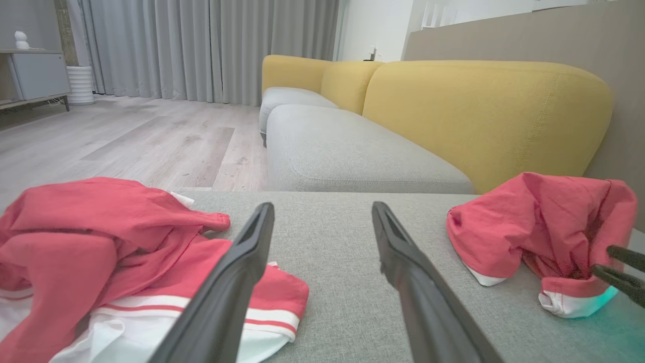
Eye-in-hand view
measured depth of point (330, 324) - 19.5 centimeters
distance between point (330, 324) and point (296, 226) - 13.8 centimeters
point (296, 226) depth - 31.2 centimeters
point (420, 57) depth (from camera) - 155.6 centimeters
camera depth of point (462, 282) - 24.9 centimeters
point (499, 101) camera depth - 69.7 centimeters
